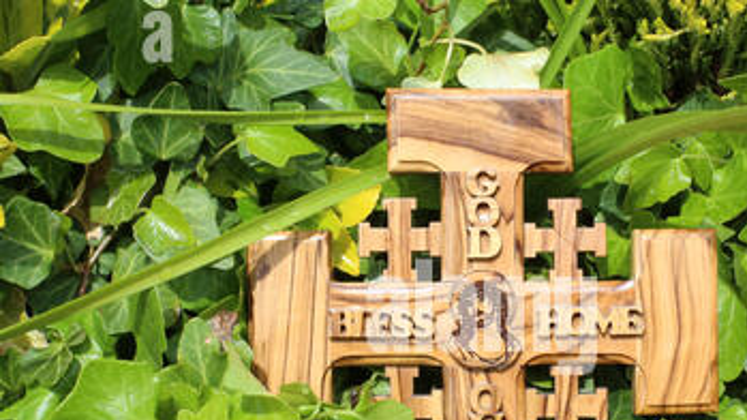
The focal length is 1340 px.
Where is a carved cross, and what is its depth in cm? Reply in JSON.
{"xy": [493, 301], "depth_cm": 40.4}
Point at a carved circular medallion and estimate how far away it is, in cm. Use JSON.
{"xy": [484, 322], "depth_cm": 40.5}
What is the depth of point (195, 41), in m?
0.411
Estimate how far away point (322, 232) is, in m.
0.408
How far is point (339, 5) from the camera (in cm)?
40.8
